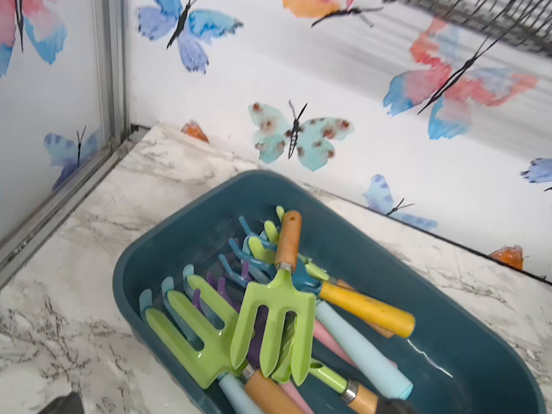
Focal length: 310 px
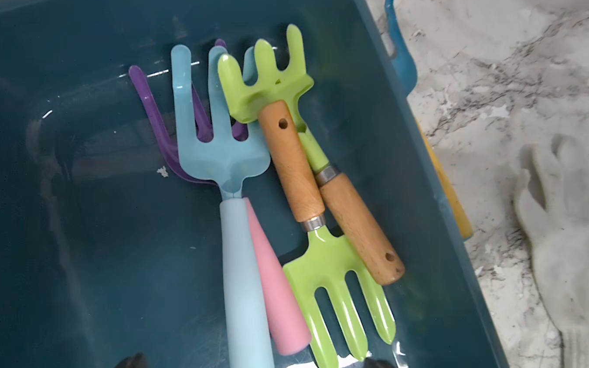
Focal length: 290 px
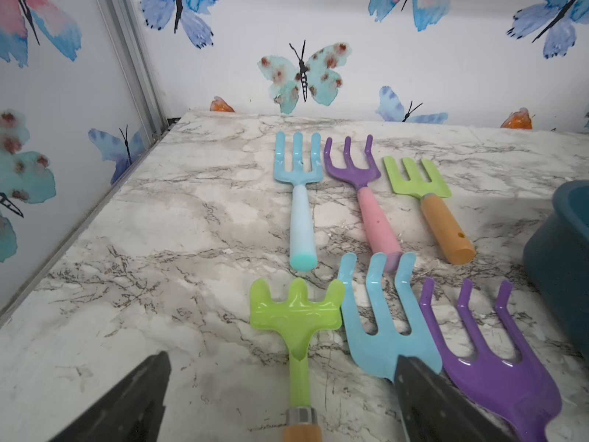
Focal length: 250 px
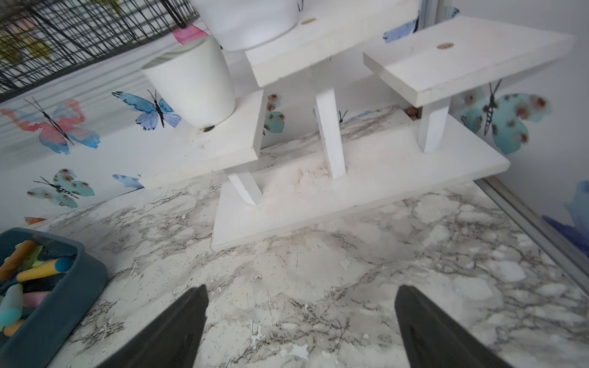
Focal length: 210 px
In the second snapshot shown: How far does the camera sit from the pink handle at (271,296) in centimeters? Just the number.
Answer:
17.4
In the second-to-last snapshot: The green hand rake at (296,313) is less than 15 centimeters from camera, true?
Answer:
No
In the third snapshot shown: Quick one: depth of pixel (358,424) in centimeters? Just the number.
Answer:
15.8
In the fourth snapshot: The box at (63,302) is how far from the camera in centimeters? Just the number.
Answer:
30.3
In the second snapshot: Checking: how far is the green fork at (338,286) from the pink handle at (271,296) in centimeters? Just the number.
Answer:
6.8
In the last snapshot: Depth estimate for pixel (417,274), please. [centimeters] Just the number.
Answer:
24.7
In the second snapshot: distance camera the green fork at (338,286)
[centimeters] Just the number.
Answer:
22.3
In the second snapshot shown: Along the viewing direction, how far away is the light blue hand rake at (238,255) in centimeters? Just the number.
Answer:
17.0
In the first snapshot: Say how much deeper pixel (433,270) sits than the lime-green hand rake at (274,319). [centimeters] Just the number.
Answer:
19.1
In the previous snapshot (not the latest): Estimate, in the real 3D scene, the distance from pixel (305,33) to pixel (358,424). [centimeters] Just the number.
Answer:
46.0
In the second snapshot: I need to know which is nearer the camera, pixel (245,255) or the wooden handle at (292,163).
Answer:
pixel (245,255)
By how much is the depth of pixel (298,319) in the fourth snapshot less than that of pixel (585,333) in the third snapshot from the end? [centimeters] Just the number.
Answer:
4.4
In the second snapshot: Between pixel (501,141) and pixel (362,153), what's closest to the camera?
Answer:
pixel (362,153)
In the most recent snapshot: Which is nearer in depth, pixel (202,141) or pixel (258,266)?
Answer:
pixel (202,141)
